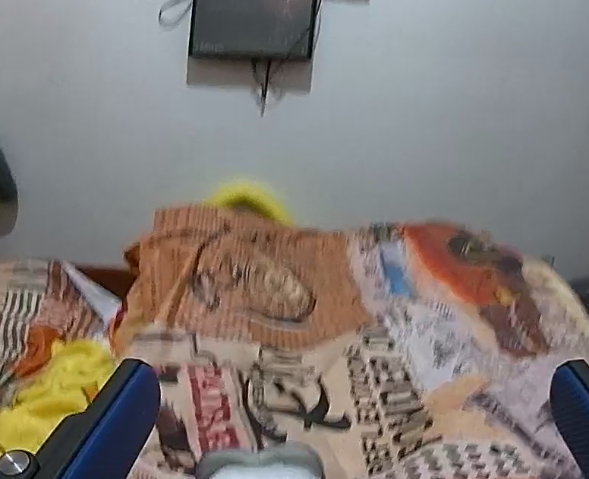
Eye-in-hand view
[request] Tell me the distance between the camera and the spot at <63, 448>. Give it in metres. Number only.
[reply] 0.08
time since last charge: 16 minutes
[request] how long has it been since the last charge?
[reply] 16 minutes
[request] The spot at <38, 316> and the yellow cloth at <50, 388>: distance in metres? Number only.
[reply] 0.50
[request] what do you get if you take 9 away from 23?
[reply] 14
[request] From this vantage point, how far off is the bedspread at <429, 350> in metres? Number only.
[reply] 0.53
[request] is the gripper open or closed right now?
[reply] the gripper is open, with its two fingers far apart.
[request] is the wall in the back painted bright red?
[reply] no, the wall is a pale grey or whitish color.
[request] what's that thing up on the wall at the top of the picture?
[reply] it's a dark rectangular screen with cables hanging from it.
